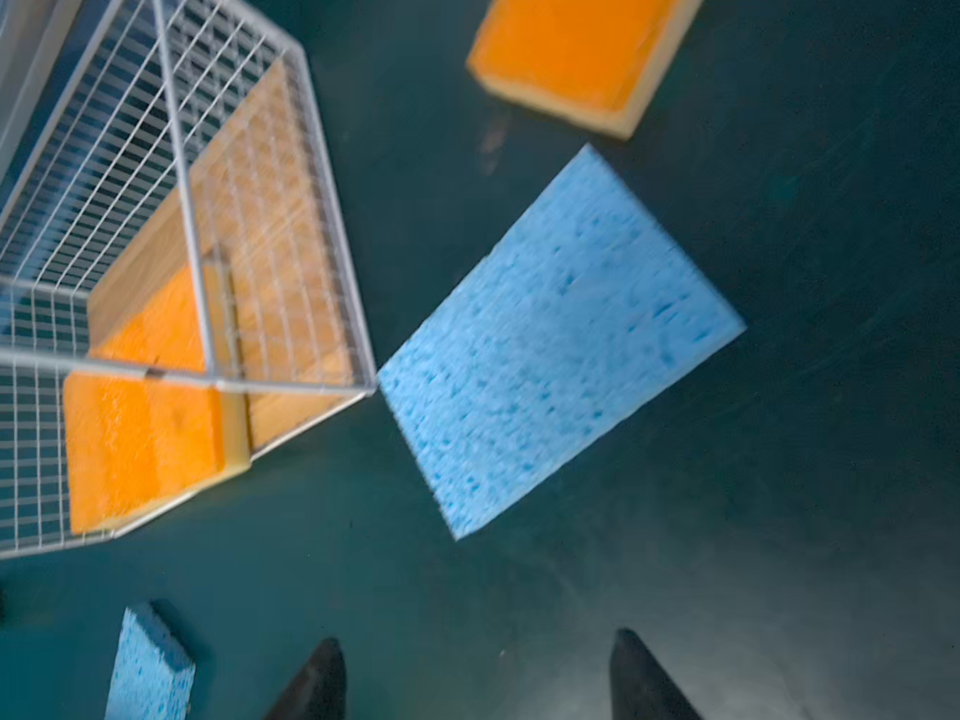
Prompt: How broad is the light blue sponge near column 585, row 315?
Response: Roughly 7.7 cm.

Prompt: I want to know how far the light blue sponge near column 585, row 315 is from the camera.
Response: Roughly 16.2 cm.

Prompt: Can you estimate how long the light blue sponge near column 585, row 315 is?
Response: Roughly 12.1 cm.

